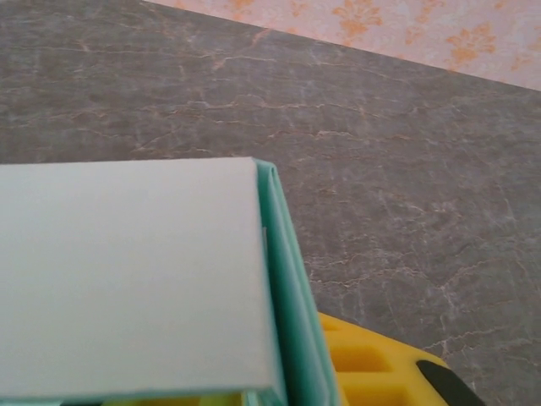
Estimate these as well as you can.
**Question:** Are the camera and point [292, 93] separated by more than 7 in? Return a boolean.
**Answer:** True

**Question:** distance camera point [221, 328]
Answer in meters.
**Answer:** I'd say 0.055 m.

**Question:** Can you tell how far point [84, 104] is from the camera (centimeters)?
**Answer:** About 31.0 cm.

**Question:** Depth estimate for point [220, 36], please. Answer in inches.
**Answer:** About 15.3 in.

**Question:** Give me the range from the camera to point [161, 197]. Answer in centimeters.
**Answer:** I'd say 7.2 cm.

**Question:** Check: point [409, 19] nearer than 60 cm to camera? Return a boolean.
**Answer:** True

